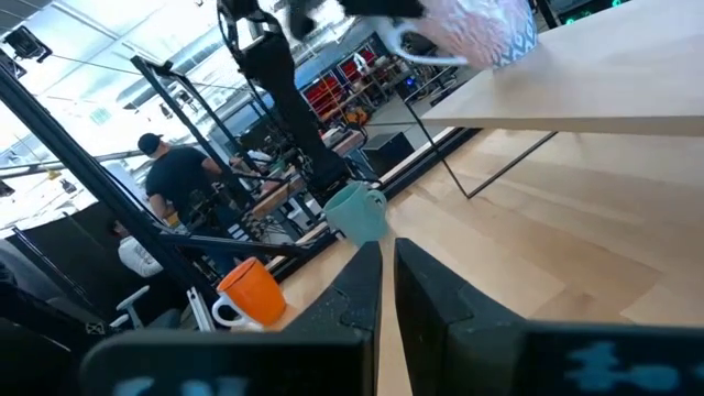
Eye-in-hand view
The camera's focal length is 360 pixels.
(1) Which way should a wrist camera swing, left or right, to re-center its view from the handle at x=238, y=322 to the blue mug at x=355, y=208?
Solution: right
(2) If someone blew on the handle from the side facing away from the middle of the photo, which way would it drift in the image, left or right?
Solution: right
(3) A crop window is centered on the pink mug at x=482, y=29. To re-center it on the amber orange mug at x=248, y=289, which way should it slide, left or right?
Solution: left
(4) To start with the leftmost of the two items in the image, which should the arm pick up, the pink mug at x=482, y=29 or the amber orange mug at x=248, y=289?
Solution: the amber orange mug
(5) In a depth visualization where nearer surfaces are drawn brighter, which would appear brighter, the pink mug at x=482, y=29 or the handle?
Solution: the pink mug
(6) Suppose a cable pulls the pink mug at x=482, y=29 and the handle toward the lens at the same speed. Does the handle arrive first?
Solution: no
